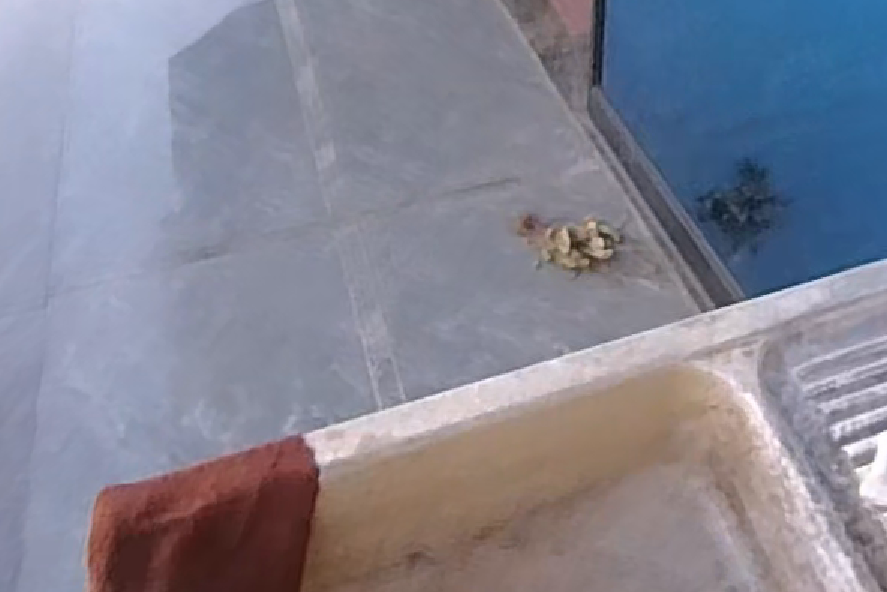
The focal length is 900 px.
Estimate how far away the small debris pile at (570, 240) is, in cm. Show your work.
Opposite edges: (517, 232), (623, 238)
Physical size: about 21.3 cm
Apparent size = sqrt((623 - 517)^2 + (238 - 232)^2) = 106 px
Distance from the camera = focal length * physical size / apparent size = 900 * 21.3 / 106 = 180.8 cm
